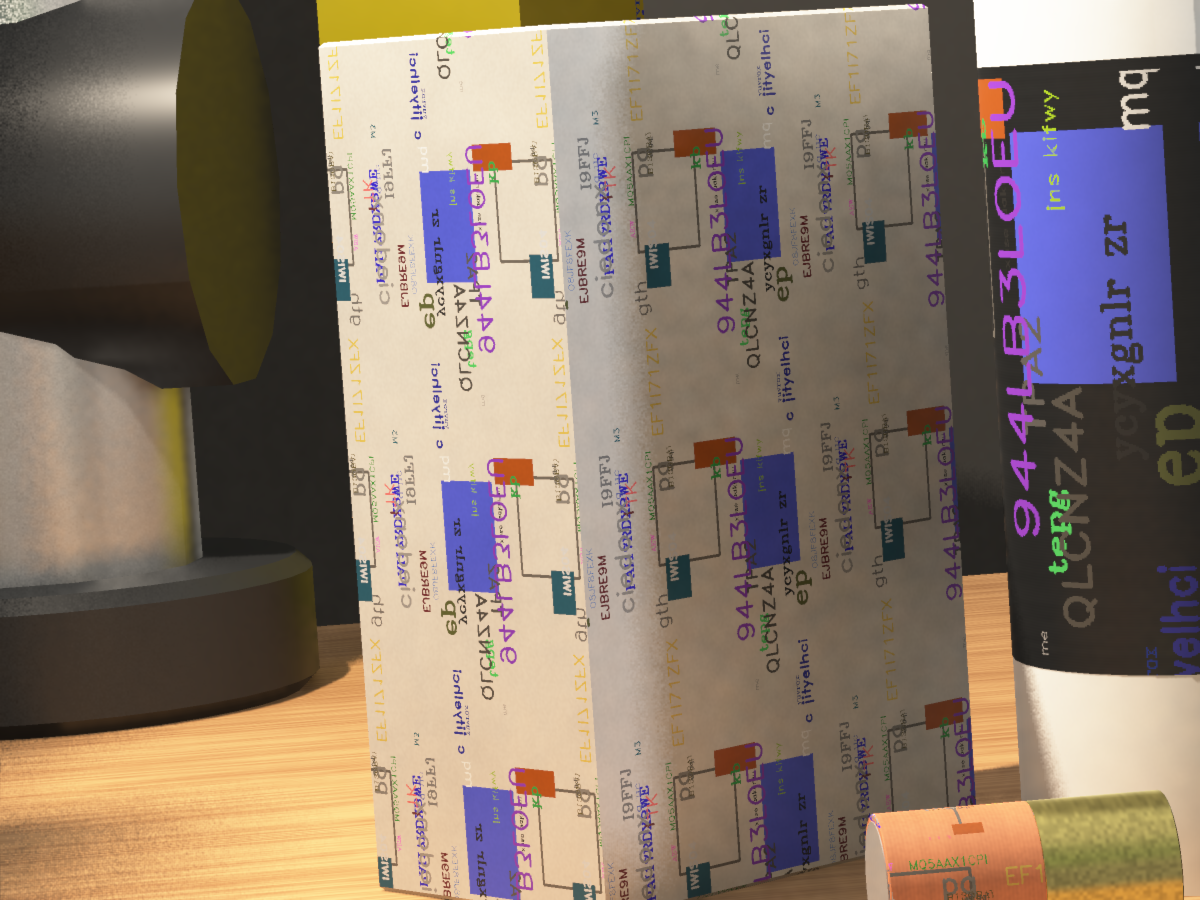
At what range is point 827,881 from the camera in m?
0.817

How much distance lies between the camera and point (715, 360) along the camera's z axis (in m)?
0.807

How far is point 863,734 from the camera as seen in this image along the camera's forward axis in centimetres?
83.6

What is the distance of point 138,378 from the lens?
1.105 m

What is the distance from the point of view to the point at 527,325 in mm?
789

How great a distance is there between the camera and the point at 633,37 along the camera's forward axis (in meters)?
0.792

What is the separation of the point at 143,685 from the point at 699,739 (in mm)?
300

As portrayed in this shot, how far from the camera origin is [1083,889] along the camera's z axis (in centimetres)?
72.6

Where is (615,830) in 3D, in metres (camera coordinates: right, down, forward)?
(0.003, 0.069, 0.792)

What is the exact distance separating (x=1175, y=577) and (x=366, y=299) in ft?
0.532

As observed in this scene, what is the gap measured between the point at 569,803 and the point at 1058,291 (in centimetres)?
12.9

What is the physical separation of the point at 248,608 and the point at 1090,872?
0.407 meters

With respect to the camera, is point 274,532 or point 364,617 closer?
point 364,617

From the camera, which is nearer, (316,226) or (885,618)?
(885,618)

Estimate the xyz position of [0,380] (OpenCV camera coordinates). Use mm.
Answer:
(-150, -17, 1091)

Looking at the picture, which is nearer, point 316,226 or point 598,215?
point 598,215

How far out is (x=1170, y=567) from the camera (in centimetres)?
77.5
